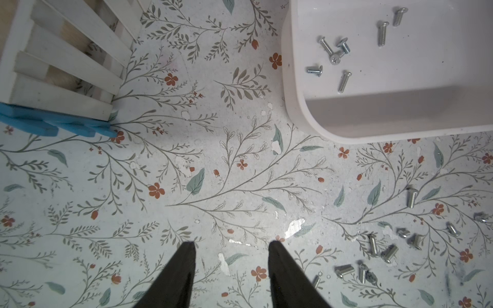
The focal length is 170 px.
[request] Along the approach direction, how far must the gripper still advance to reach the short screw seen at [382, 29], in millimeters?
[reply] That'd be 178 millimeters.
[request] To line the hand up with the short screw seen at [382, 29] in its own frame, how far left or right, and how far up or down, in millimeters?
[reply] Go 171 millimeters to the right and 118 millimeters up.
